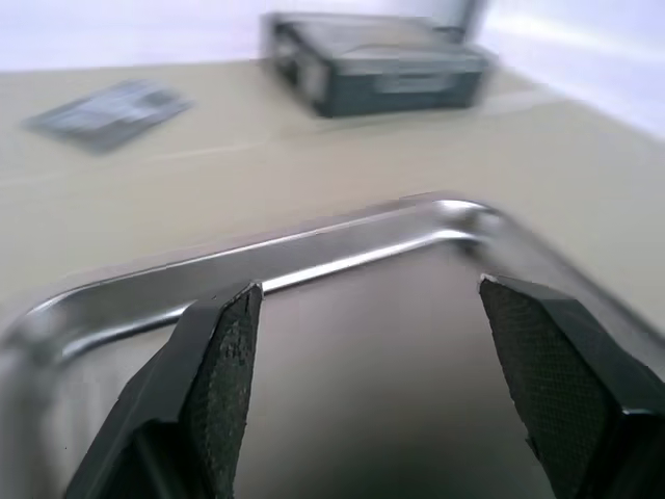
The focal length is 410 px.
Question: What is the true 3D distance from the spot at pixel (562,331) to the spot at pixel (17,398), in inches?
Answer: 7.4 in

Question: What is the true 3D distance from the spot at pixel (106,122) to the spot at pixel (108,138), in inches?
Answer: 1.3 in

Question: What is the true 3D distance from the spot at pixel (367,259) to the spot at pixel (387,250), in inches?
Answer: 0.6 in

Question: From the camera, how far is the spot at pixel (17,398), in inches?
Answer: 6.1 in

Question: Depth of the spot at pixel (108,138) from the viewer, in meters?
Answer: 0.344 m

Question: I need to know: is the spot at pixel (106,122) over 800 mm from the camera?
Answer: no

